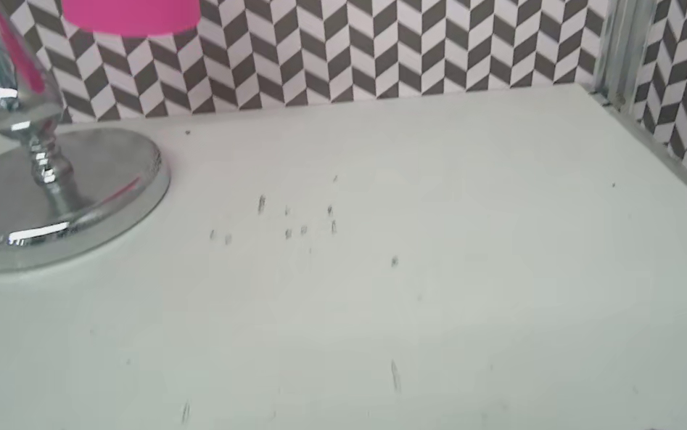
When the spot at (x=76, y=349) and the spot at (x=517, y=12) are compared by camera distance, the farther is the spot at (x=517, y=12).
Between the spot at (x=326, y=176) and the spot at (x=520, y=57), the nearer to the camera turns out to be the spot at (x=326, y=176).
The z-distance from the camera to the spot at (x=484, y=38) is 48.2 centimeters.
The real-world distance between the spot at (x=76, y=349) and the spot at (x=520, y=57) is approximately 45.6 centimeters.
The spot at (x=299, y=338) has a depth from the camera of 26.2 centimeters.
In this image, the depth of the spot at (x=557, y=397) is roughly 23.3 centimeters.
